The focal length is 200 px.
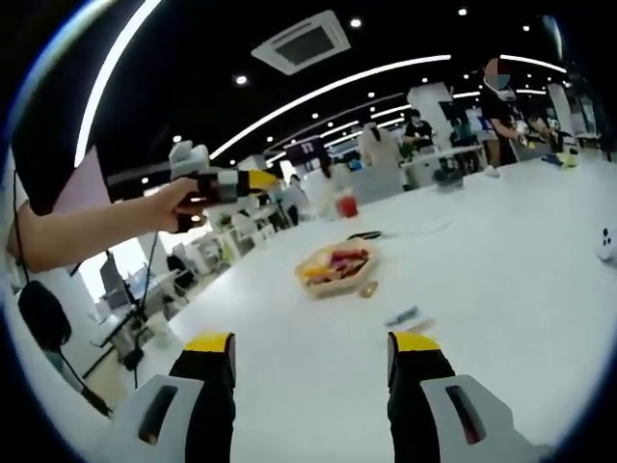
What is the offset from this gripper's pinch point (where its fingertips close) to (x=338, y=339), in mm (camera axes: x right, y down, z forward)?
(29, 97, 158)

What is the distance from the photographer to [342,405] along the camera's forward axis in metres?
0.173

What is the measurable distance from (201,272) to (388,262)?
15.502 feet

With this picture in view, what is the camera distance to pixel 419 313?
255mm

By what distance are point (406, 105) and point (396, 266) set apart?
6.380 meters

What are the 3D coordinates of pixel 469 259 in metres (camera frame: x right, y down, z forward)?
(0.295, 0.039, 0.301)

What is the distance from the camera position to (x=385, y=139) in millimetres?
2056

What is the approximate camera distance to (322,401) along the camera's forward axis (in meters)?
0.187

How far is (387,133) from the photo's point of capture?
207.4 cm

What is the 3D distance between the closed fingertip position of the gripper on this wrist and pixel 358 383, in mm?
143

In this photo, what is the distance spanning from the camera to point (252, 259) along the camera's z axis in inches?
36.94

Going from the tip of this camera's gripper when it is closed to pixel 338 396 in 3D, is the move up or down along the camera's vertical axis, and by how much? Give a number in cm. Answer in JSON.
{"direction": "down", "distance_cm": 13.0}

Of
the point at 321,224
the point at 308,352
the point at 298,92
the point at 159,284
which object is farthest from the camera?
the point at 298,92

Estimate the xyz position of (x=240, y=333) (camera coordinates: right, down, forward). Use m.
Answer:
(-0.156, 0.204, 0.393)

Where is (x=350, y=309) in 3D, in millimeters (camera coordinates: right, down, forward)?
(67, 123, 343)

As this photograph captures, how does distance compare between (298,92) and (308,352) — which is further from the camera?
(298,92)

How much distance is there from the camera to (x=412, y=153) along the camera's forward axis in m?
2.631

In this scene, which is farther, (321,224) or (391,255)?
(321,224)

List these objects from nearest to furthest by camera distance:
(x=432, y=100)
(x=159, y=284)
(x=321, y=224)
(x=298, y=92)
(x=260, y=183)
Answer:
1. (x=260, y=183)
2. (x=321, y=224)
3. (x=159, y=284)
4. (x=298, y=92)
5. (x=432, y=100)

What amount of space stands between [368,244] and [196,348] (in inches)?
18.29

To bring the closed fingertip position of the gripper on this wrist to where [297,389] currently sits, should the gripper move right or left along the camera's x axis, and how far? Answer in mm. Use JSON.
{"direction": "left", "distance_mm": 31}

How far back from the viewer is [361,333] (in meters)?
0.279

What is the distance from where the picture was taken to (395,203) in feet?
2.849

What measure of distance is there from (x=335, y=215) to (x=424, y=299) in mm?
756

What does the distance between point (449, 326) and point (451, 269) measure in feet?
0.449

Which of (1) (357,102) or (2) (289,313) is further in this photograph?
(1) (357,102)

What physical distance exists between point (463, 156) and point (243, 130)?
451.2cm
